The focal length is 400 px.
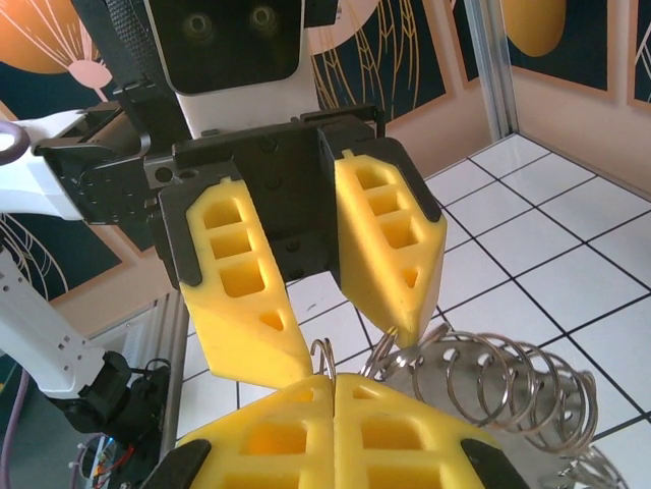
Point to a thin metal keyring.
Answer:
[327,345]

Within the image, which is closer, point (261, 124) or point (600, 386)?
point (261, 124)

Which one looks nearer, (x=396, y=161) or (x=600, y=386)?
(x=396, y=161)

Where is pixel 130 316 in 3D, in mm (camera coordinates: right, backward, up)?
(-408, -838, -141)

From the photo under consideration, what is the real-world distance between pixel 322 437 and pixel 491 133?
0.848m

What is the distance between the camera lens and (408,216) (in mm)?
122

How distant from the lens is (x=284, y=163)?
0.150 metres

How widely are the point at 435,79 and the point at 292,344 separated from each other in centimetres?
73.6

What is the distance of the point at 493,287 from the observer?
513 mm

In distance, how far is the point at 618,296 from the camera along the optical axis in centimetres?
43.4

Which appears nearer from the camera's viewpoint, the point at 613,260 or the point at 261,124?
the point at 261,124

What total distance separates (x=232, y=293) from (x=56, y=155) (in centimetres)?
18.9

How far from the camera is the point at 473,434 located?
6.4 centimetres

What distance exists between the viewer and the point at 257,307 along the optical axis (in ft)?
0.333

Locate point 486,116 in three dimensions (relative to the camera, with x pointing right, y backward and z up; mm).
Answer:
(315, -779, 257)

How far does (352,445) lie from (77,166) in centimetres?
23.7

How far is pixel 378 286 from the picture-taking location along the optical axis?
0.392 ft

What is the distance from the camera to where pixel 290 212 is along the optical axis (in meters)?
0.163
